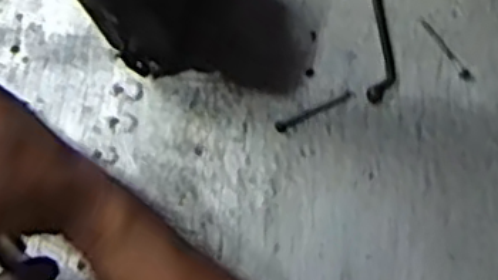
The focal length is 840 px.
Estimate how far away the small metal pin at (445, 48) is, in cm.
74.0
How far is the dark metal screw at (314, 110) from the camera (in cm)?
72.5
